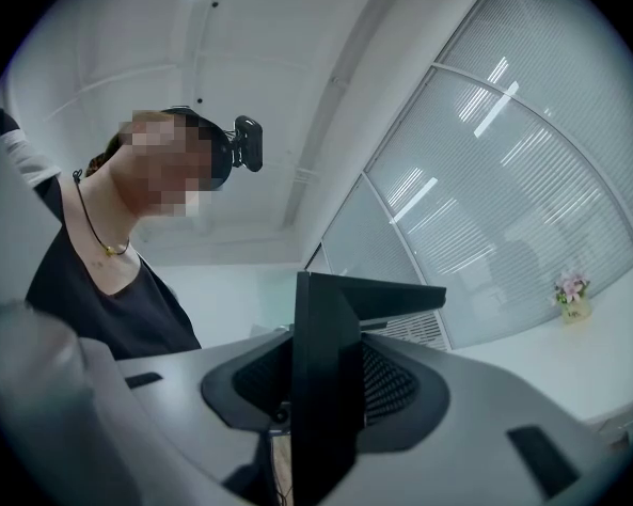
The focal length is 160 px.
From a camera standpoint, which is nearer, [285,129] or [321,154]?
[285,129]

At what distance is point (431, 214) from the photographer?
83.4 cm

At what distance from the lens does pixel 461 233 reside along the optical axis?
67.4 centimetres

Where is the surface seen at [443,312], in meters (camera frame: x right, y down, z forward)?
(0.726, 0.338, 0.744)

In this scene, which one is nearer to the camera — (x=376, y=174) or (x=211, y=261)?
(x=376, y=174)

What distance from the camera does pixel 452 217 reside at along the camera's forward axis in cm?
72.0

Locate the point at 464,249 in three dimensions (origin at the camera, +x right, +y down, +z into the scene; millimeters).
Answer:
(771, -24, 659)

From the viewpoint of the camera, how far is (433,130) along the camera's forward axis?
0.744 m

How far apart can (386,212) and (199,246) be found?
10.288ft

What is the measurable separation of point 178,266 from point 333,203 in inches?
111.16

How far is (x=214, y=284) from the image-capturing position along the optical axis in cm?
242.1

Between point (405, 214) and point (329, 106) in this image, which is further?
point (329, 106)

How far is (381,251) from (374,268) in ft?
0.537

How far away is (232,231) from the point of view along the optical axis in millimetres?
2994

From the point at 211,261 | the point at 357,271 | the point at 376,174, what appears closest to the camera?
the point at 376,174

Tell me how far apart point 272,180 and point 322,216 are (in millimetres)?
1038

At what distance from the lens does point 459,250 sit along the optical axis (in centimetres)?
68.5

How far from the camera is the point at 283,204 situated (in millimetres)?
2766

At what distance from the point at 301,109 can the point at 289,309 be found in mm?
2841

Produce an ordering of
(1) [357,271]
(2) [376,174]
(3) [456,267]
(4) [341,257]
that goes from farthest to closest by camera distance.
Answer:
(4) [341,257], (1) [357,271], (2) [376,174], (3) [456,267]

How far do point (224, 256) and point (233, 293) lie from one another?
0.732 m

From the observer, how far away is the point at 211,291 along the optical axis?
2345 millimetres

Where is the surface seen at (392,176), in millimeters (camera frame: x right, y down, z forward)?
(575, -587, 1100)
